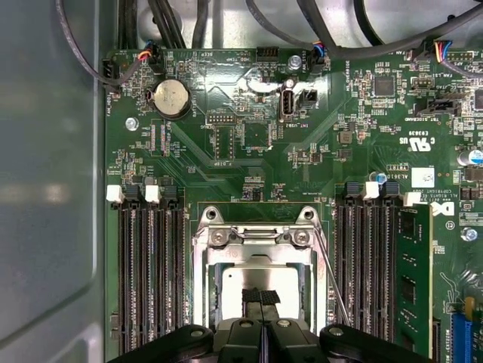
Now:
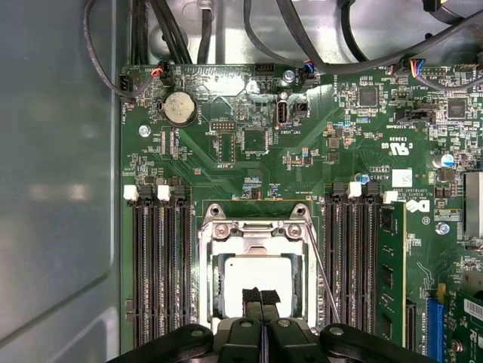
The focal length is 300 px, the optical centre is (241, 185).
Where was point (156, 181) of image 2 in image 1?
[145, 181]
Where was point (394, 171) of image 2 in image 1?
[414, 169]
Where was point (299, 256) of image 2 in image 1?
[307, 266]
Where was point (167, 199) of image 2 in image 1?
[156, 201]
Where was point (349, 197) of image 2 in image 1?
[365, 198]
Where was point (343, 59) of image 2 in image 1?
[354, 43]
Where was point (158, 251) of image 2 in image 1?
[146, 260]
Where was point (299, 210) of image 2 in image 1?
[306, 213]
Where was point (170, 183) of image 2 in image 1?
[161, 183]
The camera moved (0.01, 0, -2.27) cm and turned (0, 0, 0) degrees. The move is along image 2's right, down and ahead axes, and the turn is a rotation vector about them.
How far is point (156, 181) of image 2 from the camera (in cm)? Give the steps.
Same point in image 1: (145, 181)
Lens distortion: small
Without the rotation = (145, 181) rotated by (0, 0, 0) degrees = (145, 181)
Shift in x = 145 - 156 = -11 px
Pixels from centre = 145 - 241 = -96 px
Depth = (focal length * move right - pixels from centre * move ahead) / shift = (300 * 0.01 - (-96) * (-2.27)) / (-11) = (3 - 217.92) / (-11) = -214.92 / (-11) = 19.5 cm
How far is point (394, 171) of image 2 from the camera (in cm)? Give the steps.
Same point in image 1: (414, 169)
Lens distortion: small
Without the rotation = (414, 169) rotated by (0, 0, 0) degrees = (414, 169)
Shift in x = 414 - 394 = 20 px
Pixels from centre = 414 - 241 = 173 px
Depth = (focal length * move right - pixels from centre * move ahead) / shift = (300 * 0.01 - 173 * (-2.27)) / 20 = (3 - (-392.71)) / 20 = 395.71 / 20 = 19.8 cm
